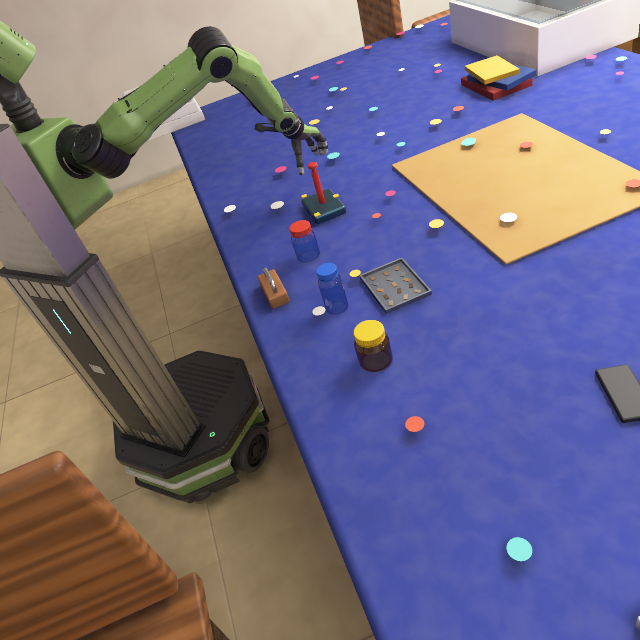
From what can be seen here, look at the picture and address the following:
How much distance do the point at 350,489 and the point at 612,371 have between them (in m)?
0.528

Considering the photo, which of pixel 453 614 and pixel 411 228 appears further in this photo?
pixel 411 228

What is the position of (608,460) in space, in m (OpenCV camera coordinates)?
(0.475, 0.231, 0.927)

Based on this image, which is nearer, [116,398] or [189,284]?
[116,398]

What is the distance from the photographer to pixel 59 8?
129.14 inches

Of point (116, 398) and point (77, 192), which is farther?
point (116, 398)

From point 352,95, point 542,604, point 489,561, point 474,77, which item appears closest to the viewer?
point 542,604

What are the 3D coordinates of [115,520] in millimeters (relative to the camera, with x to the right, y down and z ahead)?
(-364, 357, 1002)

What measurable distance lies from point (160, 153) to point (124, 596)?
3.385 m

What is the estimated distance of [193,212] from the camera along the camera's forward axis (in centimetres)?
351.7

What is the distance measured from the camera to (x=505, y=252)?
1.360 meters

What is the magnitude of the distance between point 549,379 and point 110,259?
112.13 inches

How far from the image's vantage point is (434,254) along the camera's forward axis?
1435 mm

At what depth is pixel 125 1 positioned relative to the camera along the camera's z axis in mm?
3367

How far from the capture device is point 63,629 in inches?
44.07

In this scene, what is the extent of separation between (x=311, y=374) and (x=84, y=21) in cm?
317.2

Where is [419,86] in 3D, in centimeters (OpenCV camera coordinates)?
(39.7, -93.2, 224.8)

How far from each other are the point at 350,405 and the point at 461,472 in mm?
263

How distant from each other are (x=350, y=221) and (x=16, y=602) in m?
1.197

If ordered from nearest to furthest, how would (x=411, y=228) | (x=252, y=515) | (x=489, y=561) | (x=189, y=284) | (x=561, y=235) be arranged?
(x=489, y=561)
(x=561, y=235)
(x=411, y=228)
(x=252, y=515)
(x=189, y=284)

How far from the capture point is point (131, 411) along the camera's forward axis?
5.627 ft

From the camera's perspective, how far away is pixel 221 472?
6.087 ft

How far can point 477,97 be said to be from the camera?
6.723 feet
